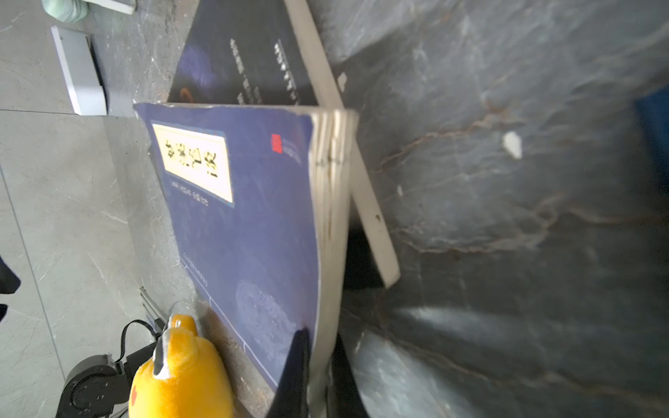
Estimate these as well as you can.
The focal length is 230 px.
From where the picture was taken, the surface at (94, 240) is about 60.5 cm away.
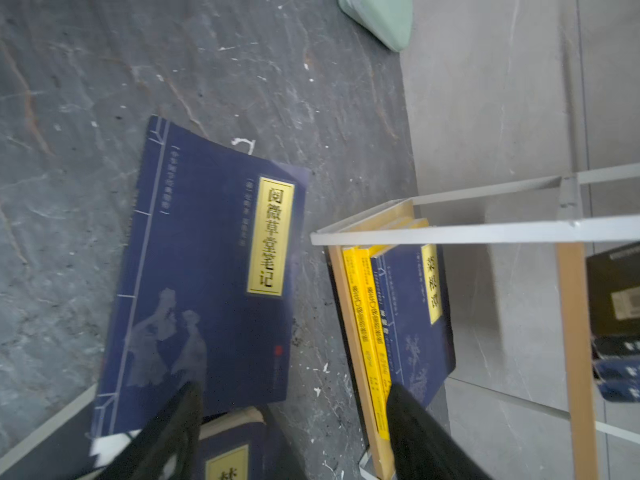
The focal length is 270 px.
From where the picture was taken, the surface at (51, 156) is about 14.2 cm away.
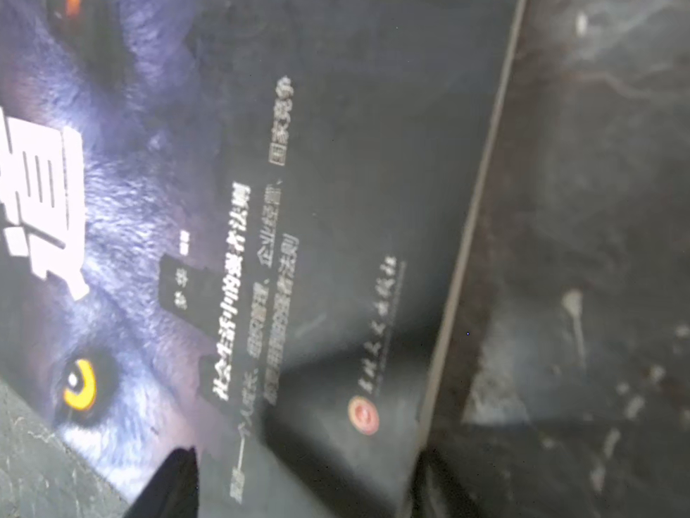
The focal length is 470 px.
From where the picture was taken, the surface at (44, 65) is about 10.9 cm away.
